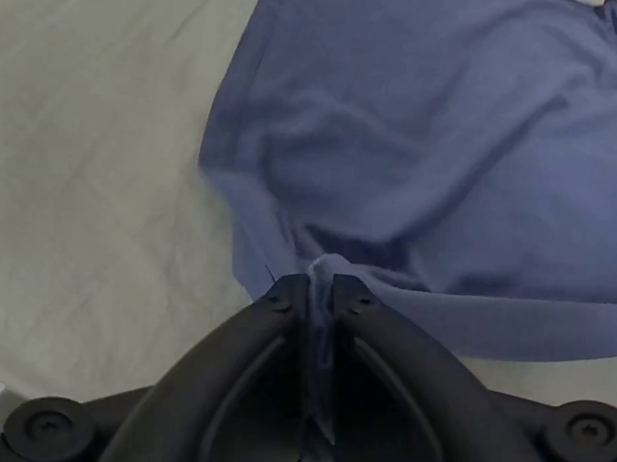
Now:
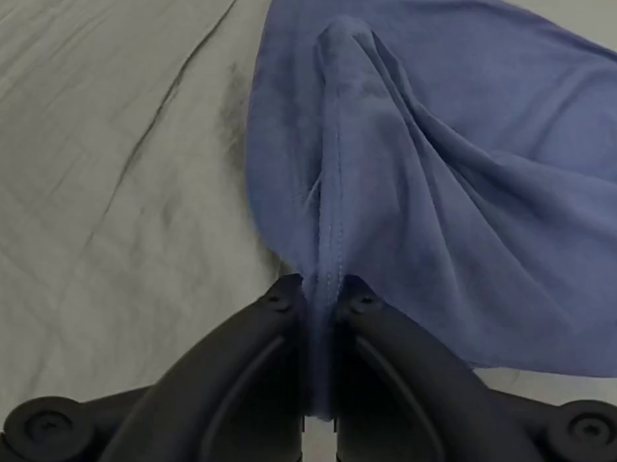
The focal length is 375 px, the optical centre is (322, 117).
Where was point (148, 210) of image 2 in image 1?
[200, 47]
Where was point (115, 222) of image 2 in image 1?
[176, 53]
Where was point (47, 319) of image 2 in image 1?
[115, 110]
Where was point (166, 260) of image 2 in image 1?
[211, 72]
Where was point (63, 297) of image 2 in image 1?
[130, 96]
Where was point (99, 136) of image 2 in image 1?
[166, 11]
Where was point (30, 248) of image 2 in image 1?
[108, 70]
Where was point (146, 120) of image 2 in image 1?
[199, 3]
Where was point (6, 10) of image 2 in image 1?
out of view
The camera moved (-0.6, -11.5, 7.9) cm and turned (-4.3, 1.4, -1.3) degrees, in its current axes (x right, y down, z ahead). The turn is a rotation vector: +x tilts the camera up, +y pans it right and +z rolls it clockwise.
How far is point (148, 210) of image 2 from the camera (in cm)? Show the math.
Match in image 1: (200, 47)
Lens distortion: too large to triangulate
Depth by eye ≈ 16.6 cm
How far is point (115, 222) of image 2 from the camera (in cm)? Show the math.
Match in image 1: (176, 53)
Lens distortion: too large to triangulate
Depth by eye ≈ 15.8 cm
